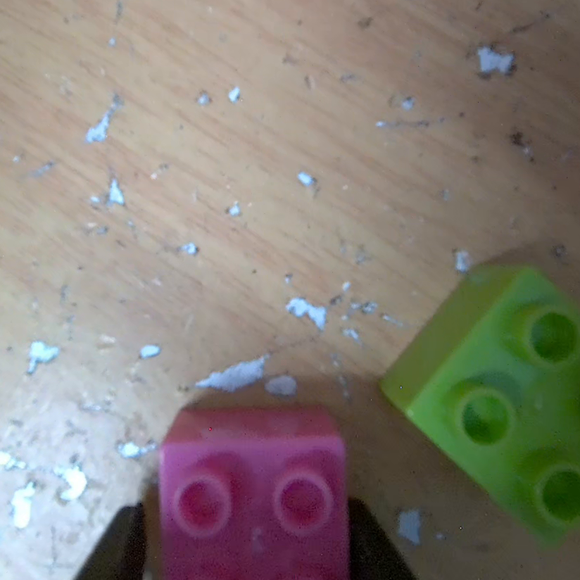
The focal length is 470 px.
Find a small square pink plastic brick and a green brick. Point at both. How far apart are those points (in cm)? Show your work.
Small square pink plastic brick: at (253, 464), depth ≈ 7.9 cm
Green brick: at (517, 385), depth ≈ 7.8 cm
Offset in the image plane ≈ 4.5 cm
Depth offset = 7.9 - 7.8 = 0.1 cm
Distance = sqrt(offset in the image plane^2 + depth offset^2) = sqrt(4.5^2 + 0.1^2) = 4.5 cm
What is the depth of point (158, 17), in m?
0.102
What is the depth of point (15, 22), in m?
0.103
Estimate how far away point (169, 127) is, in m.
0.101
